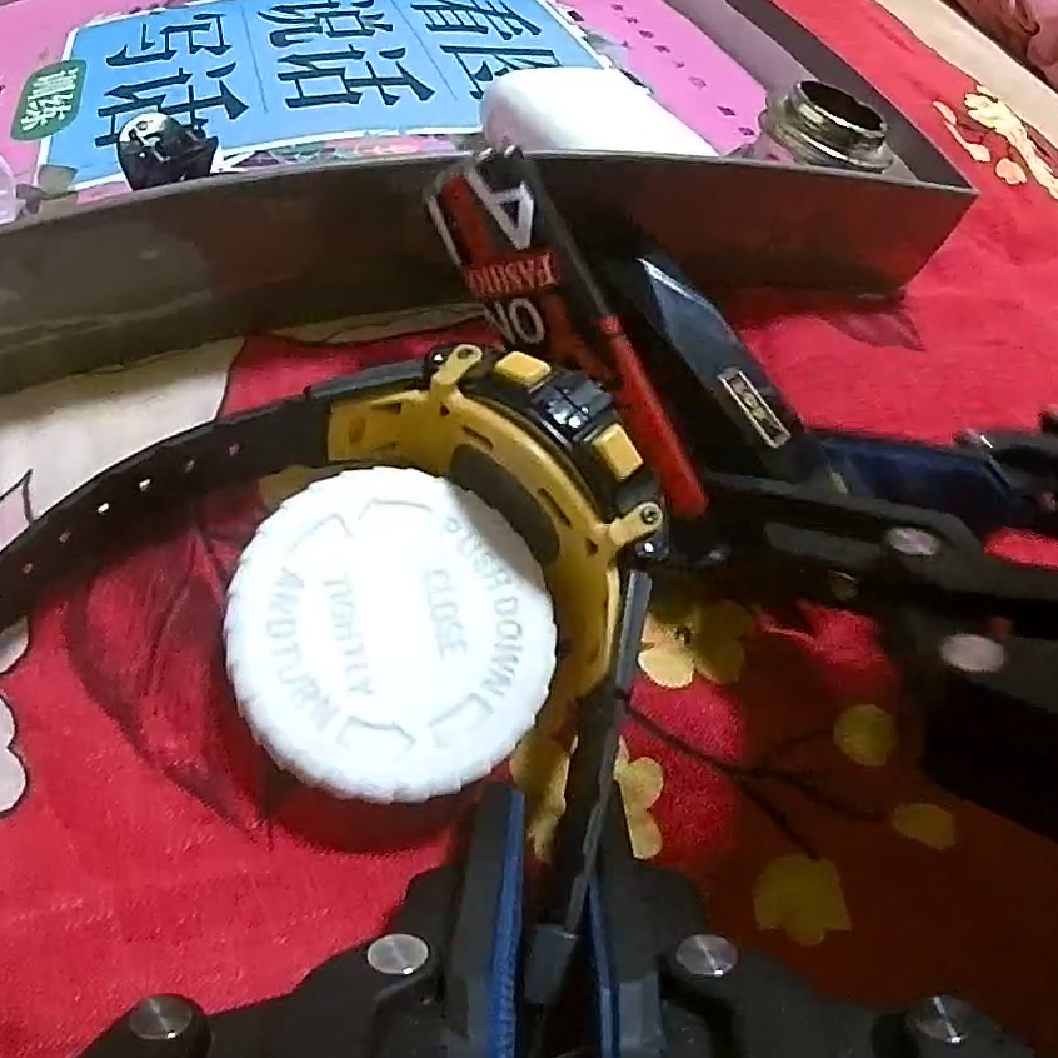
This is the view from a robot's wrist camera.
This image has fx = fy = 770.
The white round lid near x=387, y=620 sits one hundred two millimetres from the camera.
Width-wise, the white round lid near x=387, y=620 comes in at forty-six millimetres.
